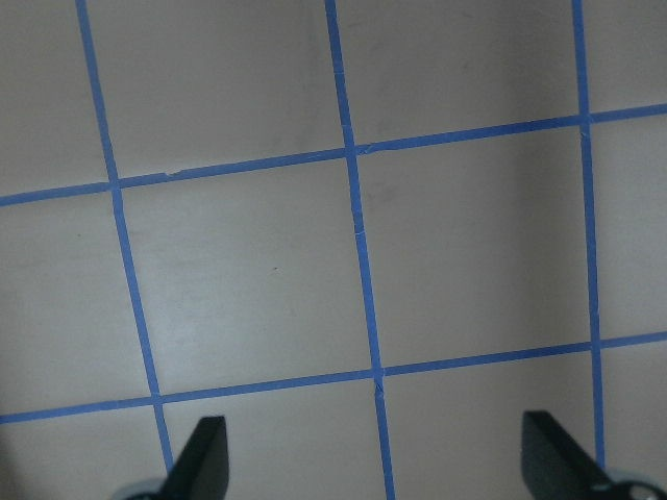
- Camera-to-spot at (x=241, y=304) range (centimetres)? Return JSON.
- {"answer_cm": 52.1}
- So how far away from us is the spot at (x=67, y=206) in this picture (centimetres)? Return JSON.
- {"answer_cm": 50.6}
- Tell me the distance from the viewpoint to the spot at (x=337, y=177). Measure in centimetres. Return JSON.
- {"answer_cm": 49.9}
